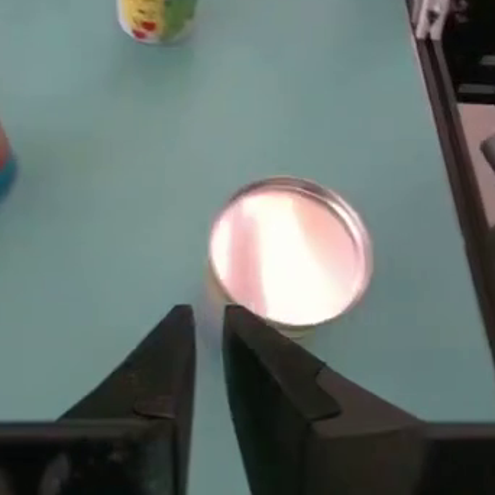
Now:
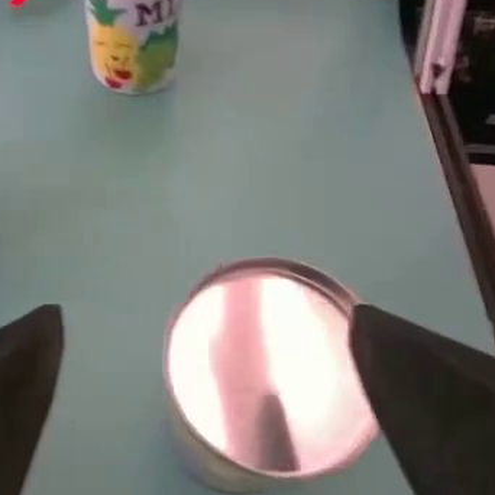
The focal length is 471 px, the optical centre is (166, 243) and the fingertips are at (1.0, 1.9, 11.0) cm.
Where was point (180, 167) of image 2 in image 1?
[201, 110]
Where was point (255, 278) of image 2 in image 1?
[274, 194]
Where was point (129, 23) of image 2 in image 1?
out of view
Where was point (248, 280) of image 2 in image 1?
[269, 195]
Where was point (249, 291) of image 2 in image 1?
[270, 204]
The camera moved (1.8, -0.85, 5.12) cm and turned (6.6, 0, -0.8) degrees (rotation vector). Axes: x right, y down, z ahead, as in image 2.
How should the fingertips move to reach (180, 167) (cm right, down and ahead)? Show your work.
In image 1: (201, 110)
Lens distortion: small
Corrected for the turn = (201, 110) rotated by (-6.6, 0, 0.8) degrees = (202, 167)
Parallax in x = 202 - 180 = 22 px
Pixels from centre = 202 - 166 = 36 px
Depth = (focal length * move right - pixels from centre * move ahead) / parallax = (471 * 1.8 - 36 * 5.12) / 22 = (847.8 - 184.32) / 22 = 663.48 / 22 = 30.2 cm
Right of the camera = (x - centre x) * depth / focal length = (180 - 166) * 30.2 / 471 = 0.9 cm
Down from the camera = (y - centre y) * depth / focal length = (167 - 243) * 30.2 / 471 = -4.9 cm
Offset = (right, down, depth) - fingertips = (0.9, -4.9, 30.2) - (1.0, 1.9, 11.0) = (-0.1, -6.8, 19.2) cm
Would closing now pinch that exact spot? no
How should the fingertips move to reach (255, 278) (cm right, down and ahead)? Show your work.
In image 1: (274, 194)
Lens distortion: small
Corrected for the turn = (274, 194) rotated by (-6.6, 0, 0.8) degrees = (274, 250)
Parallax in y = 250 - 278 = -28 px
Pixels from centre = 250 - 243 = 7 px
Depth = (focal length * move down - pixels from centre * move ahead) / parallax = (471 * (-0.85) - 7 * 5.12) / (-28) = (-400.35 - 35.84) / (-28) = -436.19 / (-28) = 15.6 cm
Right of the camera = (x - centre x) * depth / focal length = (255 - 166) * 15.6 / 471 = 2.9 cm
Down from the camera = (y - centre y) * depth / focal length = (278 - 243) * 15.6 / 471 = 1.2 cm
Offset = (right, down, depth) - fingertips = (2.9, 1.2, 15.6) - (1.0, 1.9, 11.0) = (1.9, -0.7, 4.6) cm
Would closing now pinch that exact spot? no
